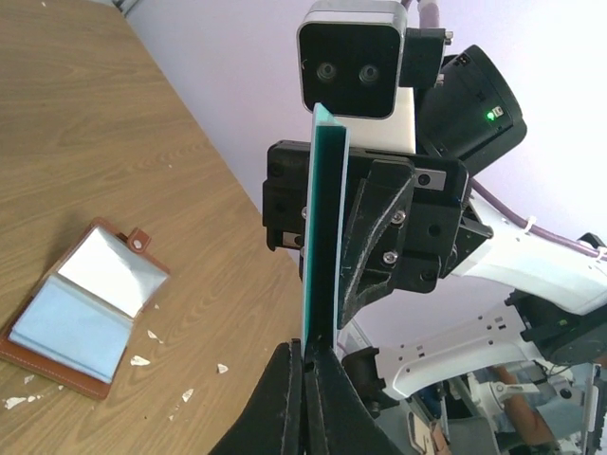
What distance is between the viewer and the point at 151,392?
1.273ft

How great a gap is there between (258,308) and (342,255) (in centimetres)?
50.1

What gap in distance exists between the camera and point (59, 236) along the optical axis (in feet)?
1.264

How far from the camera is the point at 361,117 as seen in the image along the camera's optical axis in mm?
170

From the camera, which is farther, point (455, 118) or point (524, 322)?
point (524, 322)

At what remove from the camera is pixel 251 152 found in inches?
30.83

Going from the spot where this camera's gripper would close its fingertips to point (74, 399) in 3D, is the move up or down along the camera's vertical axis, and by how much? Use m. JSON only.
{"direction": "down", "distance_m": 0.115}

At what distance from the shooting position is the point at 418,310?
83.4 cm

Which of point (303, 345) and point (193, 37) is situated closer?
point (303, 345)

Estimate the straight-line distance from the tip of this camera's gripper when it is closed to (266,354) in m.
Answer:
0.505

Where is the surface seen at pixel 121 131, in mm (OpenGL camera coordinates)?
(-261, 145, -536)

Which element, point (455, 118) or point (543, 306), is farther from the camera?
point (543, 306)

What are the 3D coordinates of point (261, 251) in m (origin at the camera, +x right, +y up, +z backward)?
(-0.076, -0.038, -0.696)

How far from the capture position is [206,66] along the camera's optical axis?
742mm

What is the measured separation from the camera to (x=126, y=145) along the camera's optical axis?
53.1 cm

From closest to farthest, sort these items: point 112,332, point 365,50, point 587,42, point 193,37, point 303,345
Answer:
point 303,345
point 365,50
point 112,332
point 587,42
point 193,37

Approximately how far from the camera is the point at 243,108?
0.754 meters

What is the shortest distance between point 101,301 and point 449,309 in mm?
692

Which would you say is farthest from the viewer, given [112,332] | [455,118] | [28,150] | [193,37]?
[193,37]

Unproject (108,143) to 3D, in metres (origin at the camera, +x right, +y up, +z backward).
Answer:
(-0.264, 0.120, -0.503)

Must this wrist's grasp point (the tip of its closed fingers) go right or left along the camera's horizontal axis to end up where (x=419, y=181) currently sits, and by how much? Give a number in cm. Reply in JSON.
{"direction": "right", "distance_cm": 5.8}

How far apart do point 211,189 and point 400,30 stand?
554 mm

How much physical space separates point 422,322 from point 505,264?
552 millimetres

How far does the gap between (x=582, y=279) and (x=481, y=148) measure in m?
0.206

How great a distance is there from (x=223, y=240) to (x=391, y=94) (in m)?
0.495

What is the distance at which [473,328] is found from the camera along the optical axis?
466 millimetres

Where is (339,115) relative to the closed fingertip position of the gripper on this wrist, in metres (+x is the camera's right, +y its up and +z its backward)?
(0.016, 0.088, -0.077)
